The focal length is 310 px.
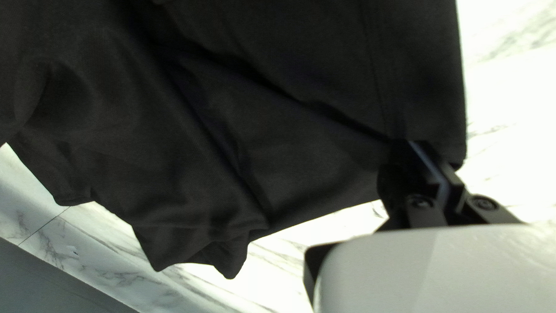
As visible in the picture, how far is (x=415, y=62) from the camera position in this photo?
5.31 inches

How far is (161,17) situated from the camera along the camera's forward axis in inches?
5.74

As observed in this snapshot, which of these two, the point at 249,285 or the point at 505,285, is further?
the point at 249,285

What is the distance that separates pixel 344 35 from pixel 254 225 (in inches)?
5.38

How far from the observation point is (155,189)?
21.6cm

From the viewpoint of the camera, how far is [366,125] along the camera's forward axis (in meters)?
0.160

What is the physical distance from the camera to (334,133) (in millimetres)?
164

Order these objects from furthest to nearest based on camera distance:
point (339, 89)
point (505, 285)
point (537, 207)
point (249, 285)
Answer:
point (249, 285)
point (537, 207)
point (339, 89)
point (505, 285)

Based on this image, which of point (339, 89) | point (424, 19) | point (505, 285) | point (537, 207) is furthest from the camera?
point (537, 207)

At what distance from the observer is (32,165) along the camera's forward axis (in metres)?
0.259

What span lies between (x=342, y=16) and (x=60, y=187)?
273mm

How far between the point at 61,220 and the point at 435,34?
38.1cm

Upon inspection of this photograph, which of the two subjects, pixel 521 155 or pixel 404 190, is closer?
pixel 404 190

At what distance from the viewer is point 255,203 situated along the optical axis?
20.4 centimetres

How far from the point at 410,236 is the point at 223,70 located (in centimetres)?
11.6

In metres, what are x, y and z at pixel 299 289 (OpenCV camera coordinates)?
(0.021, 0.128, 0.321)

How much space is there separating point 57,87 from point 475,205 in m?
0.201

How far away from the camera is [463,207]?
0.110 m

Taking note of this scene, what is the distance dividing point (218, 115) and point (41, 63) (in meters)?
0.083

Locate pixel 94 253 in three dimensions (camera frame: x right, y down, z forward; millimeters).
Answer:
(-223, 107, 378)

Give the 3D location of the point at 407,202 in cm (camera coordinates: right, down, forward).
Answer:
(4.5, 1.3, 11.0)

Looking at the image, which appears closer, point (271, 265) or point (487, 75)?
point (487, 75)

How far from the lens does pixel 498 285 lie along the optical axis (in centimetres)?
6.4
